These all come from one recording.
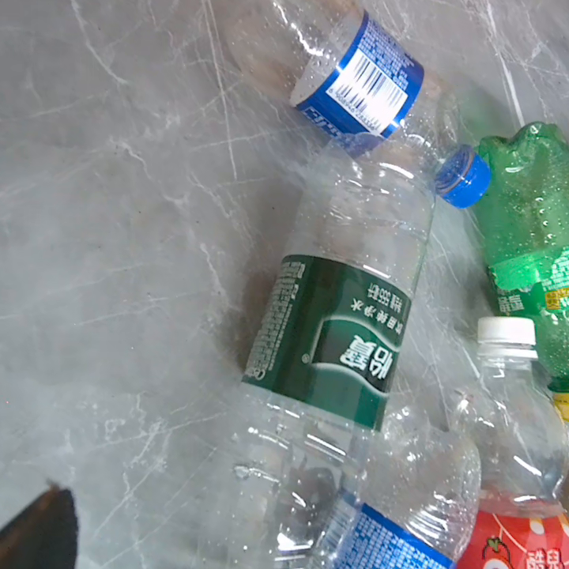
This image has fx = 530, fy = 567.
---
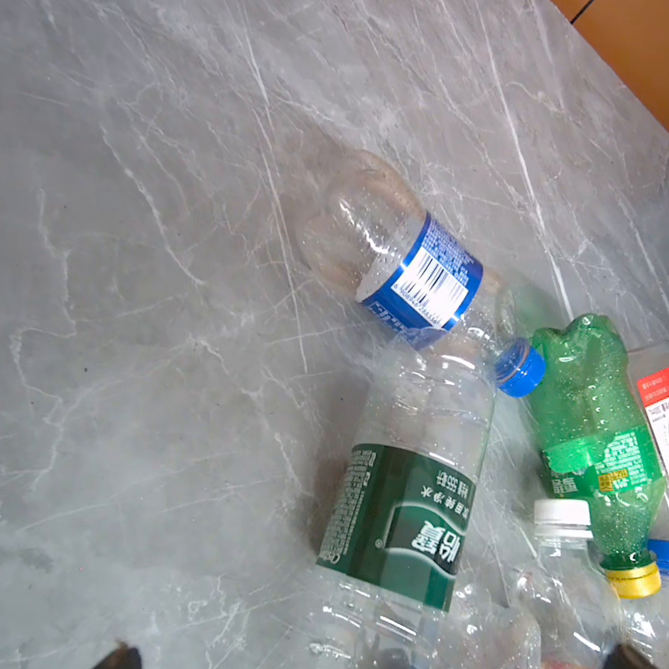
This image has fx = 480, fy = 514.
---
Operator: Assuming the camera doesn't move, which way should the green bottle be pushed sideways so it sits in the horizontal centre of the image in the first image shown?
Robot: Left
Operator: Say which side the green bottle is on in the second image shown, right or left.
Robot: Right
